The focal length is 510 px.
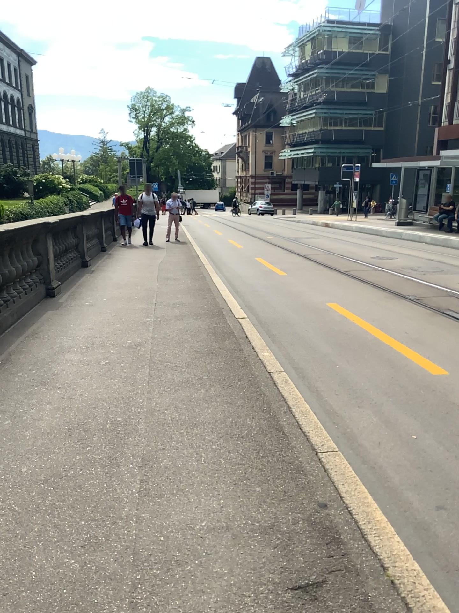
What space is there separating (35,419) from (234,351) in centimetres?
205

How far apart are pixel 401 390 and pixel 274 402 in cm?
123

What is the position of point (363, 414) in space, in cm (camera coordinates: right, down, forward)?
(99, 84, 372)

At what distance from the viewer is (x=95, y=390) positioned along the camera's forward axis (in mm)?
3844

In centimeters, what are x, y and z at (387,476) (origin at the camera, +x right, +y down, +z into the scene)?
(90, 100, 288)

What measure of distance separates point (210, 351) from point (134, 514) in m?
2.56

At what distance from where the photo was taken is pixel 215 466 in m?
2.77

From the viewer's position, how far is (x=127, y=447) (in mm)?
2955

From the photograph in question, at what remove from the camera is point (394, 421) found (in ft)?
11.8

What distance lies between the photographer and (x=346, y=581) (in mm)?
1941

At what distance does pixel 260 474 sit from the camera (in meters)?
2.70

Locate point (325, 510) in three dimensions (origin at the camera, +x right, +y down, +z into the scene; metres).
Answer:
(0.46, 0.99, 2.40)

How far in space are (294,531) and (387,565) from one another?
0.40 m

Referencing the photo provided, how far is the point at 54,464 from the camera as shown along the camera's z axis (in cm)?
276

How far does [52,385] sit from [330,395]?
220cm

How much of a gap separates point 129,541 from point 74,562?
0.78 ft

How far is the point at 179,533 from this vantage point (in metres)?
2.21

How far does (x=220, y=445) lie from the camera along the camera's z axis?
3012 mm
